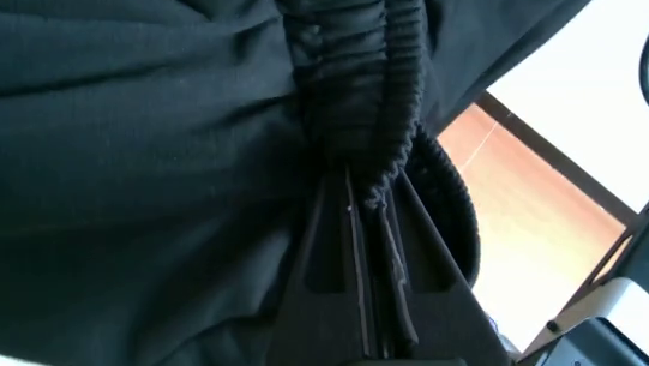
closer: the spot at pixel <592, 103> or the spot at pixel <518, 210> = spot at pixel <592, 103>
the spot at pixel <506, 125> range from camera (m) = 1.46
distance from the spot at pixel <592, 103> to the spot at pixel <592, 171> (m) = 0.28
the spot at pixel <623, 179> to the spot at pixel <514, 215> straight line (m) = 0.35
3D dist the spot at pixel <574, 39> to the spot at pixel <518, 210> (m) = 0.58
